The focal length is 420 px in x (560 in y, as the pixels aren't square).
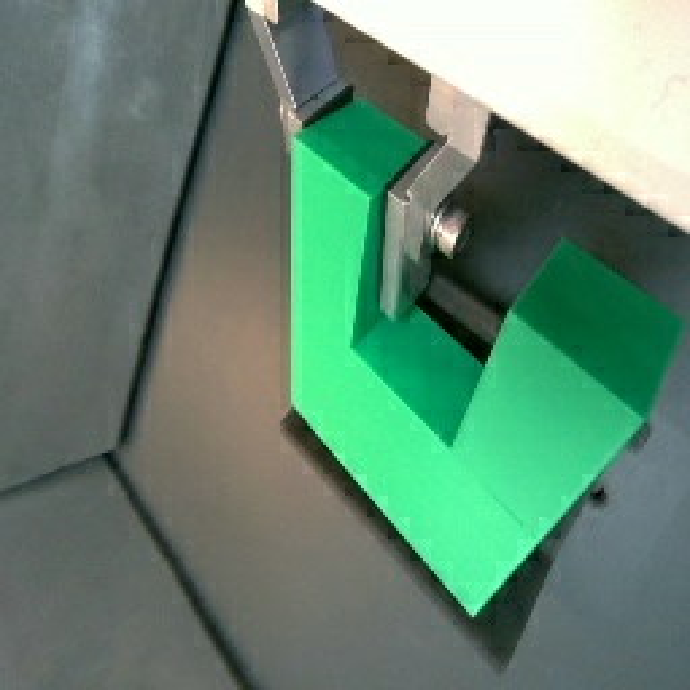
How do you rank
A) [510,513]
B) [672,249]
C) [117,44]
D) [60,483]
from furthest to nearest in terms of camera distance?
[60,483] > [117,44] > [672,249] > [510,513]

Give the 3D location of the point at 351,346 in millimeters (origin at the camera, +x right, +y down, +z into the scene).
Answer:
(5, 0, 141)

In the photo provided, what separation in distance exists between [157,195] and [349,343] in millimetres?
203

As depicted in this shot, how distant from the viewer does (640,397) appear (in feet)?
0.274

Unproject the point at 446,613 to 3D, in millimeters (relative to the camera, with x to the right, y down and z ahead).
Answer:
(42, 79, 163)

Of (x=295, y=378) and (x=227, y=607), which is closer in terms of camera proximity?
(x=295, y=378)

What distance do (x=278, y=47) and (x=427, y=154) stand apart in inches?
1.84

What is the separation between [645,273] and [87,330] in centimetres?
33.1

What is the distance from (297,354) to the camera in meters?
0.166

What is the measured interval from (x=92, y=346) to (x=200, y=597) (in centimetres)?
15.7

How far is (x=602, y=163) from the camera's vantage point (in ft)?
0.206

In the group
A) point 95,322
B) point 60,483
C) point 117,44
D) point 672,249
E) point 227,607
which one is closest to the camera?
point 672,249

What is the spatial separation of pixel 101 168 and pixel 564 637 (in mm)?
323

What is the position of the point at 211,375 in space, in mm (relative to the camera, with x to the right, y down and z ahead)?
(-85, 16, 283)

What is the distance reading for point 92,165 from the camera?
27.2cm

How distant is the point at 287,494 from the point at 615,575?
6.48 inches

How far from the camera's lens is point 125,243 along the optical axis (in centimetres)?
28.9

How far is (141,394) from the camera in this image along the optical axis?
326 mm

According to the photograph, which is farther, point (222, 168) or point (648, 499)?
point (222, 168)

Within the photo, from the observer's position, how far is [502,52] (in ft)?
0.217

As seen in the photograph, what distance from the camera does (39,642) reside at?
285 millimetres

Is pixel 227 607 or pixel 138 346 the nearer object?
pixel 227 607

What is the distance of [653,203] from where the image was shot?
6.1cm
